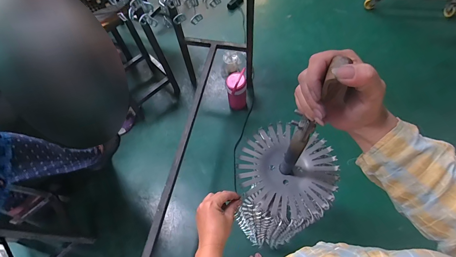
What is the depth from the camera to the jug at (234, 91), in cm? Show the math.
Edges: (234, 72), (238, 110)
True size across the view ≈ 21.5 cm
Size in pixels = √((238 - 234)² + (110 - 72)²) = 38 px
Focal length ≈ 250 px
Distance from the camera = focal length · true size / size in pixels = 250 · 21.5 / 38 = 141.4 cm
